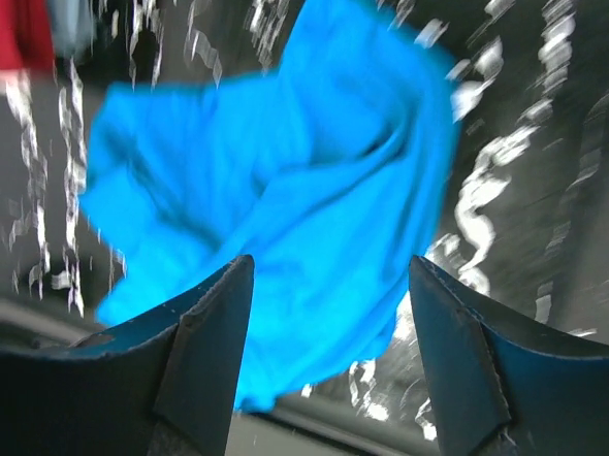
Decreasing the gripper's distance from the red t-shirt at <26, 43> requires a lateral move to the left.
To reach the blue cloth at <308, 166>, the red t-shirt at <26, 43> would have to move horizontally in the image, toward the right.
Toward the blue cloth at <308, 166>, the red t-shirt at <26, 43> must move in the image in this vertical direction: down.
